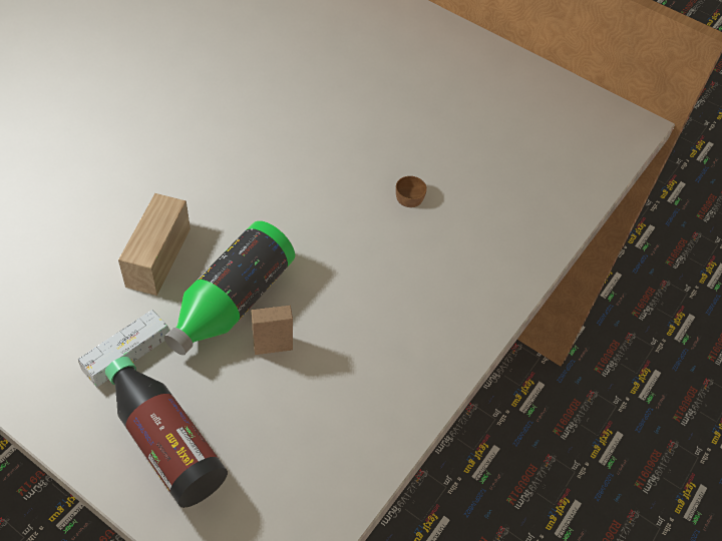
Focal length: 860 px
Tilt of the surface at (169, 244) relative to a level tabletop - 89 deg
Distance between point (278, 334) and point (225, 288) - 7.8cm
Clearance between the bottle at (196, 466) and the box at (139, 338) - 0.8cm
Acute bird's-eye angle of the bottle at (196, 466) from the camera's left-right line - 52 deg
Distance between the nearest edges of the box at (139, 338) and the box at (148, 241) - 3.5cm
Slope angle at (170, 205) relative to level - 0 deg
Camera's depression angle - 54 deg
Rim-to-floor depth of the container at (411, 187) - 1.7cm
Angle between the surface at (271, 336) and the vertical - 0 deg
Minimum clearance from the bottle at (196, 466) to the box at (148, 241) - 10.4cm
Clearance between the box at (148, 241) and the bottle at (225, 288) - 4.4cm
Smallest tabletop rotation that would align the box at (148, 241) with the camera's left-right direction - 75 deg
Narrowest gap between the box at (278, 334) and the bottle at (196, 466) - 10.7cm
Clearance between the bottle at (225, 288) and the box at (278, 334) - 1.9cm
